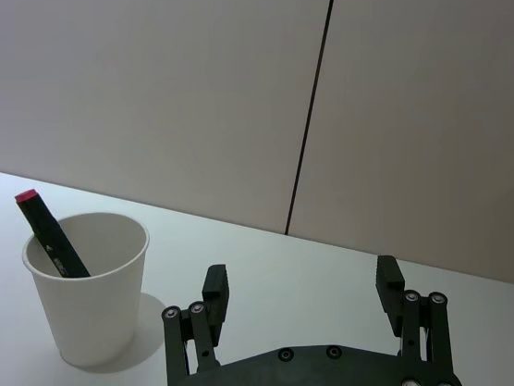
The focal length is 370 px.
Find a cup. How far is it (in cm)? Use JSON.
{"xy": [88, 295], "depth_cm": 26.8}
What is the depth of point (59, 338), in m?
0.301
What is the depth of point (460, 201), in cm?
46.7
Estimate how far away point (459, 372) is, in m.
0.377
